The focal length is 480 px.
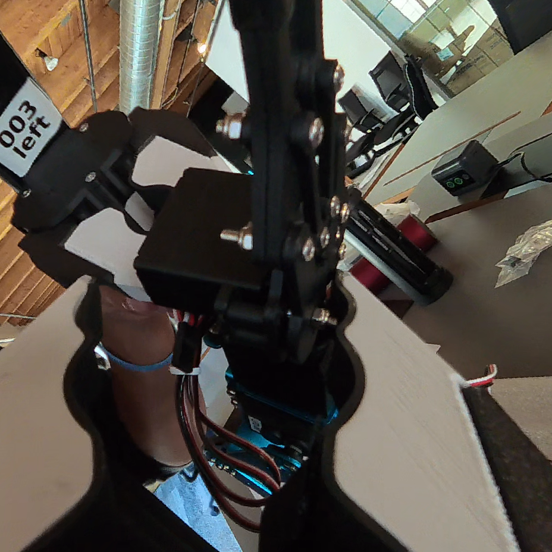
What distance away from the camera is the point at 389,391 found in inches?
3.56

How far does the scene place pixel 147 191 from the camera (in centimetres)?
19.4

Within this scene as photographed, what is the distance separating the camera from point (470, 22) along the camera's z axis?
4.95m

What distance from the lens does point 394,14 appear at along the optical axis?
5.30 metres

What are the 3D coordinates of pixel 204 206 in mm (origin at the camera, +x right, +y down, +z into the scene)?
(-21, -19, 137)

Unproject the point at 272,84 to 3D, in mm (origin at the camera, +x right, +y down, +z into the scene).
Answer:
(-1, -31, 83)

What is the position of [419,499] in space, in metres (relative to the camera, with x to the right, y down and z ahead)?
(0.020, 0.033, 0.069)

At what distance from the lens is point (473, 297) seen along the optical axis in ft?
1.92

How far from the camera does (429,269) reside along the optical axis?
0.64m

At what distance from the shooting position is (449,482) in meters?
0.07

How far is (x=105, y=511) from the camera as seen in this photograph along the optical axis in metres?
0.07

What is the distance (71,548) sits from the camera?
62 millimetres
